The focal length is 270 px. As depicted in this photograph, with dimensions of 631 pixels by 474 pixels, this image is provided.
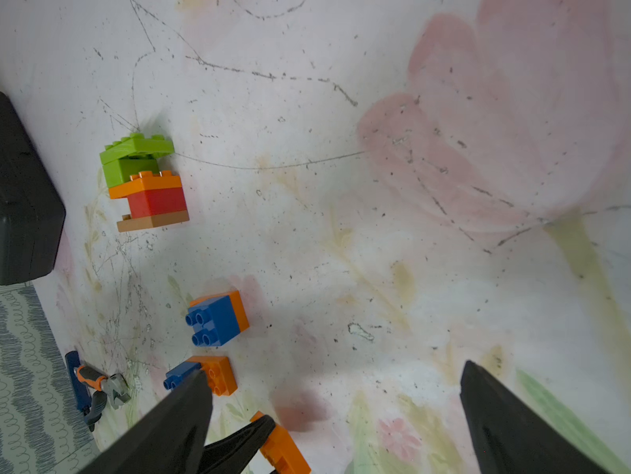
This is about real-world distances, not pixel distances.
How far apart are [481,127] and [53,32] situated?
0.467 metres

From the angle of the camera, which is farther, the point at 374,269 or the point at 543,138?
the point at 374,269

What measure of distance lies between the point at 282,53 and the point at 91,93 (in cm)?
26.9

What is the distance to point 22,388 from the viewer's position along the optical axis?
1.954 ft

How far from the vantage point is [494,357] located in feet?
0.425

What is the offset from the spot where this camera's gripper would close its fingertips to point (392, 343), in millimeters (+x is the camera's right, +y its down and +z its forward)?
(40, 12, 65)

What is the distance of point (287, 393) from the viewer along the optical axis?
0.227 meters

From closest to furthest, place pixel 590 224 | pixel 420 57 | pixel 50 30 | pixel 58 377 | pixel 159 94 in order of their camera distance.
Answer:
1. pixel 590 224
2. pixel 420 57
3. pixel 159 94
4. pixel 50 30
5. pixel 58 377

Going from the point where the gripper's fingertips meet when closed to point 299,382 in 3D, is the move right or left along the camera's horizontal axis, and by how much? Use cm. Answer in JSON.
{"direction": "left", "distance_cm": 1.9}

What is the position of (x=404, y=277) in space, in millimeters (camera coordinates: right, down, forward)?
(51, 21, 148)

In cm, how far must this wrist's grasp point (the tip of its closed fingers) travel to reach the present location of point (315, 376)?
11.9

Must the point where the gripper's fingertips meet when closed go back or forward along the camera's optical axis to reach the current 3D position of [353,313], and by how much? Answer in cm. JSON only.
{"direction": "forward", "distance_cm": 7.7}

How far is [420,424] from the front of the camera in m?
0.162

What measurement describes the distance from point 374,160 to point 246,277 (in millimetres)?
139

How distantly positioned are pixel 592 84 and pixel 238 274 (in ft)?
0.765

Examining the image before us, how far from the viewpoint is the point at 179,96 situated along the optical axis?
0.737ft

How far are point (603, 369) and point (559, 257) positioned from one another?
49mm

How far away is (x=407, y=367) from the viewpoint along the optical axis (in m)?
0.159

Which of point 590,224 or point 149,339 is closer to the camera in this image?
point 590,224

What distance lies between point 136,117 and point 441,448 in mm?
352

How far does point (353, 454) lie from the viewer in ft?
0.651

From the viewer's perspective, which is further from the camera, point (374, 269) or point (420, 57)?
point (374, 269)

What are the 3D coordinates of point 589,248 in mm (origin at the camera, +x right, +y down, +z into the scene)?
(113, 4, 101)

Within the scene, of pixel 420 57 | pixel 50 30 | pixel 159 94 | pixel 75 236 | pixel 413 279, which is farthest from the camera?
pixel 75 236

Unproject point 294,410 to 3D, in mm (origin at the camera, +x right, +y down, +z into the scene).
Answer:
(-17, 135, 226)

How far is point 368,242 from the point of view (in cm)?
15.6

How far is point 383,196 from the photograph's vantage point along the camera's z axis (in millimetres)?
145
